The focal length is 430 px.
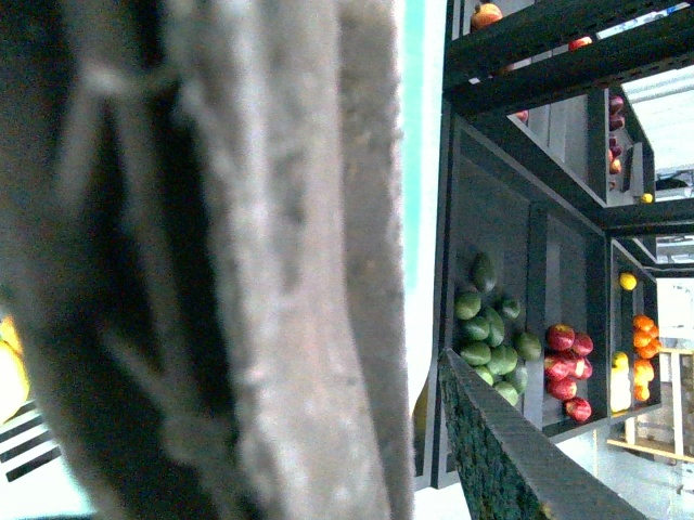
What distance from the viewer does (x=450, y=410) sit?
94mm

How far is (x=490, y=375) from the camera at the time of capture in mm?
989

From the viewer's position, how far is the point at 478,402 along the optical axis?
0.08 m

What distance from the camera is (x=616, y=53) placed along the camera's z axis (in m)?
0.75

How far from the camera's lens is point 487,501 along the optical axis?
7.6cm

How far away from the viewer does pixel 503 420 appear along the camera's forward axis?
76 millimetres

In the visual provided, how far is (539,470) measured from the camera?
6.5cm

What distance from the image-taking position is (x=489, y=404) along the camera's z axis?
8.2 cm
